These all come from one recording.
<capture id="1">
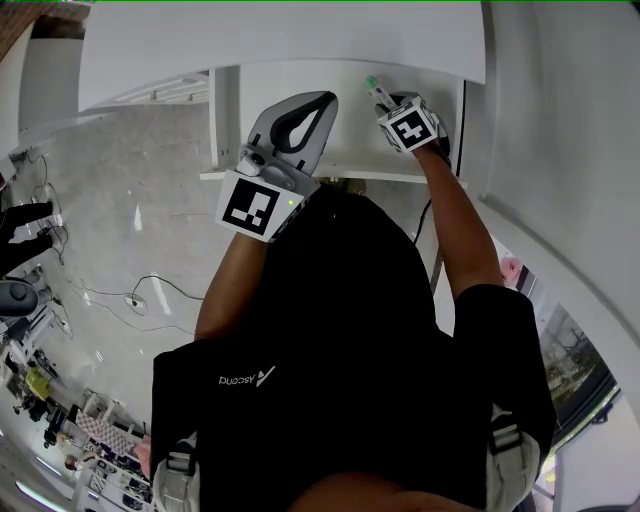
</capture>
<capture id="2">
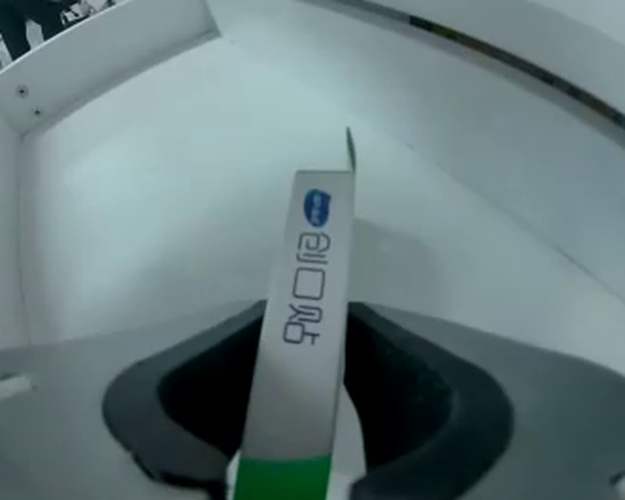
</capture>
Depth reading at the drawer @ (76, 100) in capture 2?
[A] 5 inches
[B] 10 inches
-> B
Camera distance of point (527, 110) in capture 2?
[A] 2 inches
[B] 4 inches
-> B
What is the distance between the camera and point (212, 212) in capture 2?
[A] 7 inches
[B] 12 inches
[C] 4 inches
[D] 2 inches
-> A
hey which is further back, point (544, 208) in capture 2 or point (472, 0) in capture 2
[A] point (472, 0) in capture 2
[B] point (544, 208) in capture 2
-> B
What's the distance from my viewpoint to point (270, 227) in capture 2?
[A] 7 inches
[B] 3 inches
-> A
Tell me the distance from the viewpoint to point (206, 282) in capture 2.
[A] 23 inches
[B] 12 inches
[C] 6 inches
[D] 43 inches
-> C
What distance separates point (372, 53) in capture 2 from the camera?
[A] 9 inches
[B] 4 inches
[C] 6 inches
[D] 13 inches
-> C
